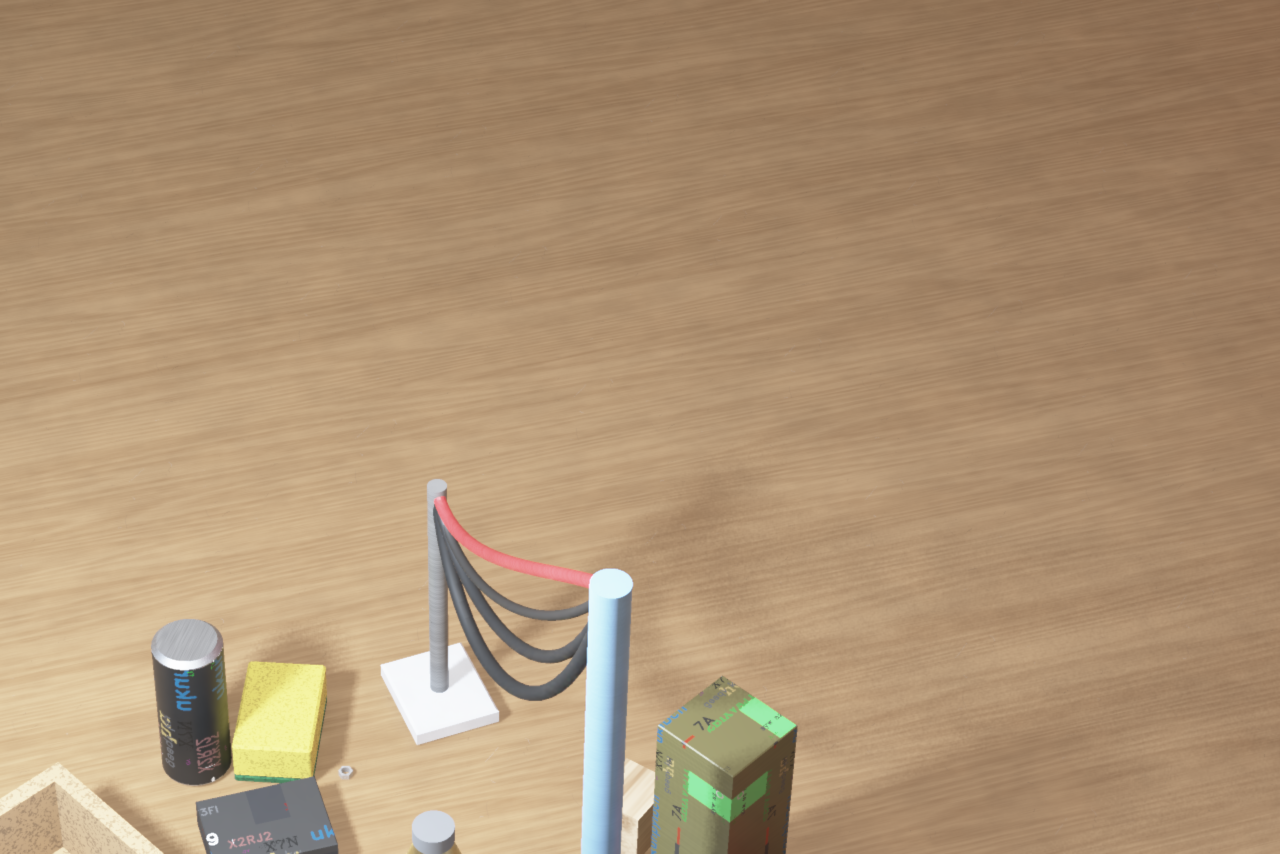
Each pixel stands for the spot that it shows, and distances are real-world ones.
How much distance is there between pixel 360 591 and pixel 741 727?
476 mm

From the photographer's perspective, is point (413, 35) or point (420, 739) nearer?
point (420, 739)

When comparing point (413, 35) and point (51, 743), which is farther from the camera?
point (413, 35)

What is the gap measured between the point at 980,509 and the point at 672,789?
543 mm

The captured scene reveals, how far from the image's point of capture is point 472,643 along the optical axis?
7.774 feet

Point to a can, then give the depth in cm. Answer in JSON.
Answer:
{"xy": [192, 701], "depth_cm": 237.9}

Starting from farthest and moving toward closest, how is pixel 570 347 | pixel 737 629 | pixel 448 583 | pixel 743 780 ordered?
1. pixel 570 347
2. pixel 737 629
3. pixel 448 583
4. pixel 743 780

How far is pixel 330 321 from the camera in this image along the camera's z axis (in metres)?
2.87

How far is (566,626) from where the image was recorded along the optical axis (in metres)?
2.59

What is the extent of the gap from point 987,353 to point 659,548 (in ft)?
1.30

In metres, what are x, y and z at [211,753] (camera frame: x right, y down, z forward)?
(-0.324, 0.247, 2.422)

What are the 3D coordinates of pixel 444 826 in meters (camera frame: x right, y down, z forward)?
(-0.137, 0.279, 2.241)

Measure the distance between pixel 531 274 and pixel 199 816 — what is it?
727 mm

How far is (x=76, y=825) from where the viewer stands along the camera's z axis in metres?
2.35

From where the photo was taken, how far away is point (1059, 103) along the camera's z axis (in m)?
3.16

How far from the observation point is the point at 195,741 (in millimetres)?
2408

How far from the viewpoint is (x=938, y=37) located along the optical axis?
127.60 inches

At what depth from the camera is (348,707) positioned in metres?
2.51
